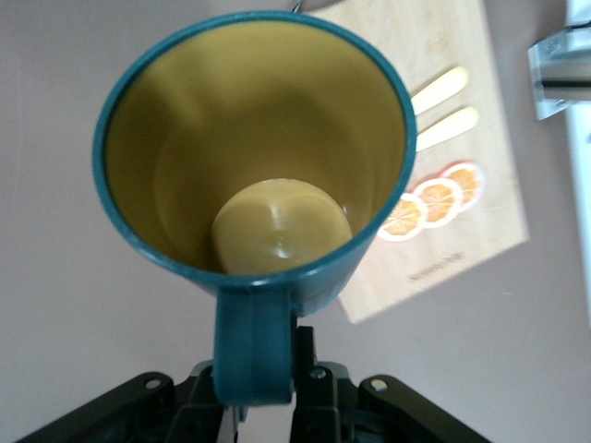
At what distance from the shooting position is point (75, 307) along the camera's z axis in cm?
38.8

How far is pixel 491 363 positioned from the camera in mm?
535

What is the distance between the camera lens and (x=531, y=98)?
0.386 metres

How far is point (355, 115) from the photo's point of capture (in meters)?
0.110

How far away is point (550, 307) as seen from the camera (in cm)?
51.4

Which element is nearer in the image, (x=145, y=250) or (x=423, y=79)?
(x=145, y=250)

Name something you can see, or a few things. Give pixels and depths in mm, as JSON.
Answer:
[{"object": "cup", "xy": [253, 149], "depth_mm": 143}]

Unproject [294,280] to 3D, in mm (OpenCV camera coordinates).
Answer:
(-1, 11, 75)

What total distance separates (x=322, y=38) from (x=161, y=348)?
422 mm

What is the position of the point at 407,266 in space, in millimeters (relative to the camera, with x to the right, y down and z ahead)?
(131, 49, 427)

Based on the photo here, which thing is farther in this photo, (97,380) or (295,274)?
(97,380)

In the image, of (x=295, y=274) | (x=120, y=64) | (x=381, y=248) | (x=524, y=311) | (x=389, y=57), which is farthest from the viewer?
(x=524, y=311)

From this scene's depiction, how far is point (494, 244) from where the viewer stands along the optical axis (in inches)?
17.25

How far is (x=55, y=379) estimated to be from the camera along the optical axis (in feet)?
1.366

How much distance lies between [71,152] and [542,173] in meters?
0.512

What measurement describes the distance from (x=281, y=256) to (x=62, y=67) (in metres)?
0.288

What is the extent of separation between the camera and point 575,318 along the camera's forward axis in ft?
1.744

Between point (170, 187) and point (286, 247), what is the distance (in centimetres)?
5.7
